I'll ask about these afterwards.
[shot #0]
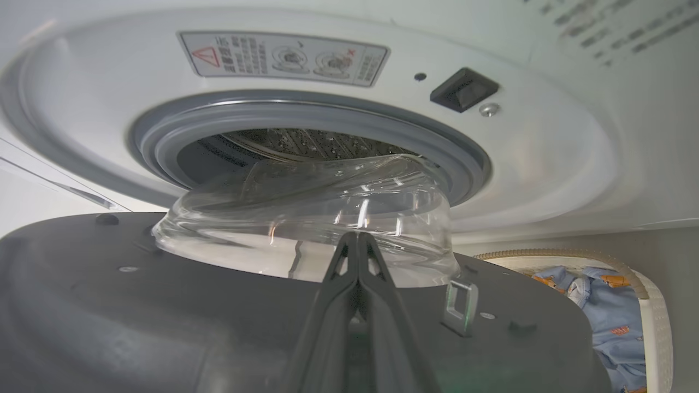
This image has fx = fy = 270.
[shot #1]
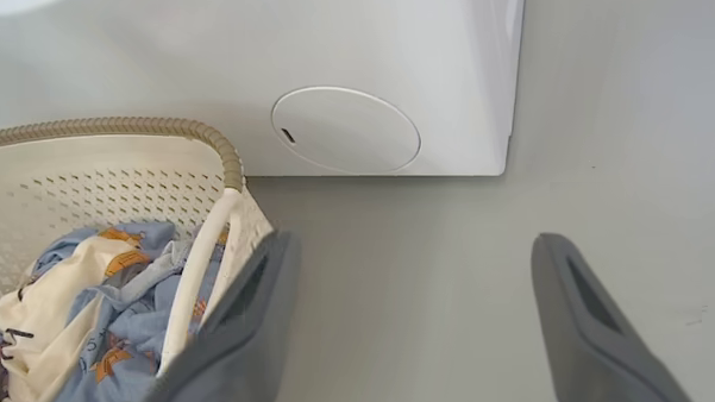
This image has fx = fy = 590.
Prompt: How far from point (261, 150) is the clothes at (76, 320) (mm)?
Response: Roughly 169 millimeters

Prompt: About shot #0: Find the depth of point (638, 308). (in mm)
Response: Roughly 342 millimeters

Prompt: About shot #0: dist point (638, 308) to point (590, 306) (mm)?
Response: Roughly 57 millimeters

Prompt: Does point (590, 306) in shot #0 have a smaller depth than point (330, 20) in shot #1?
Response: No

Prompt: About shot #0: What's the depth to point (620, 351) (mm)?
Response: Roughly 330 millimeters

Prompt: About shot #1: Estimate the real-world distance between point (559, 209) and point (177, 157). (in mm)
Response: Roughly 269 millimeters

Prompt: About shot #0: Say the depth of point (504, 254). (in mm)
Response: Roughly 417 millimeters

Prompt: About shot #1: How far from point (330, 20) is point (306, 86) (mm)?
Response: Roughly 64 millimeters

